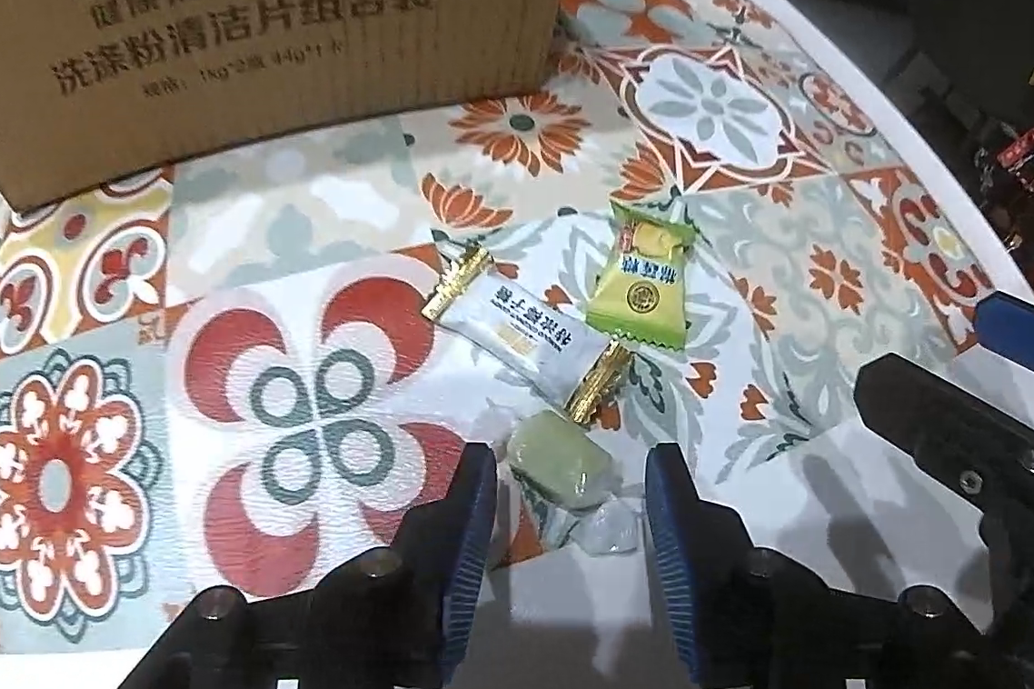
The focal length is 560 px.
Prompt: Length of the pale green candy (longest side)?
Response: 3.0 centimetres

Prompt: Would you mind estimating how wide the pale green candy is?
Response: 1.9 centimetres

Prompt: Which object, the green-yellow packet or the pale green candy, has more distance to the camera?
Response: The green-yellow packet

